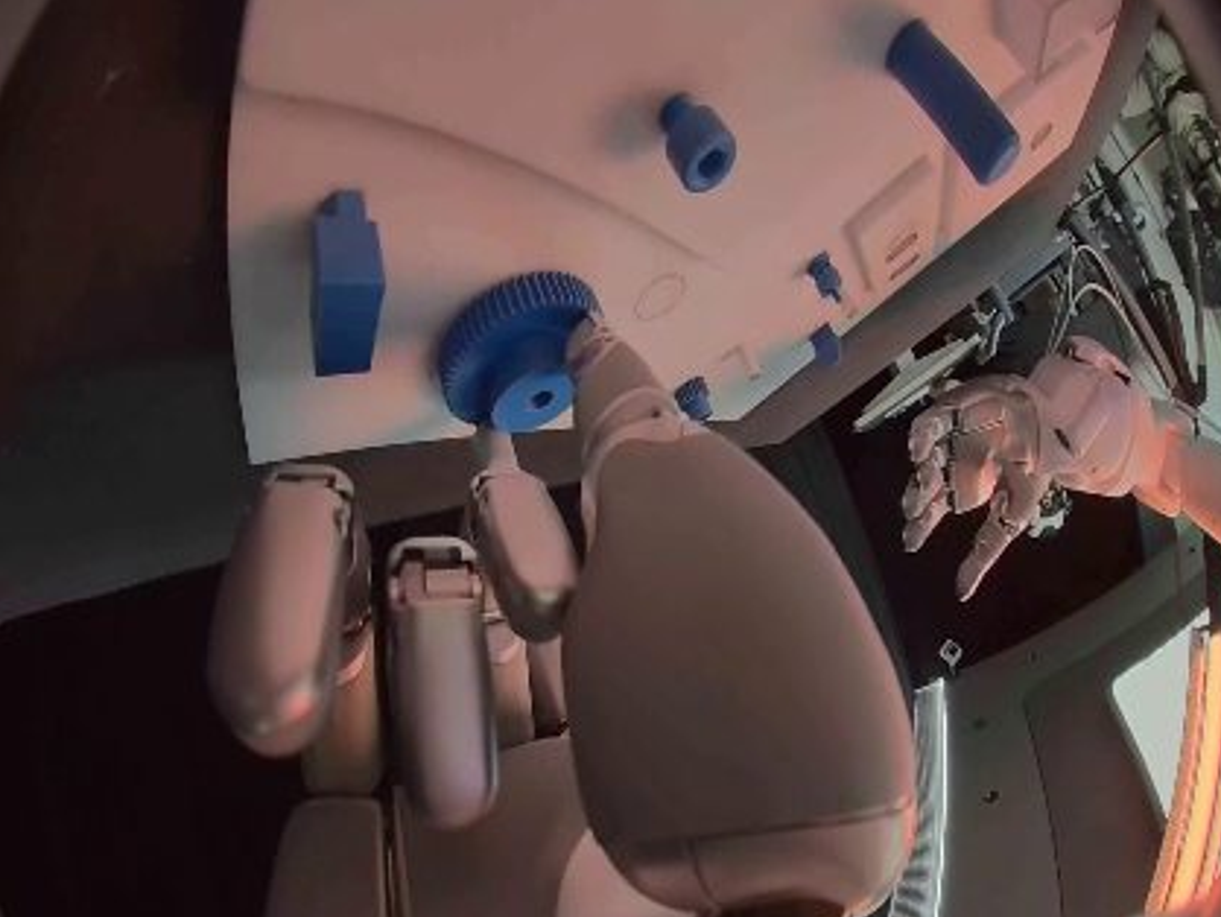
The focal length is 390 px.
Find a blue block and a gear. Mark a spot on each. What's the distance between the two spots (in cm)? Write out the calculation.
Blue block: pixel (349, 281), depth ≈ 5.5 cm
Gear: pixel (518, 348), depth ≈ 11.1 cm
Difference in the image plane ≈ 2.0 cm
Depth difference = 11.1 − 5.5 = 5.6 cm
Total distance = √(difference in the image plane² + depth difference²) = √(2.0² + 5.6²) = 5.9 cm
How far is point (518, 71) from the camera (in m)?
0.052
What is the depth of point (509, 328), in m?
0.106
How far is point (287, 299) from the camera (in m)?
0.072
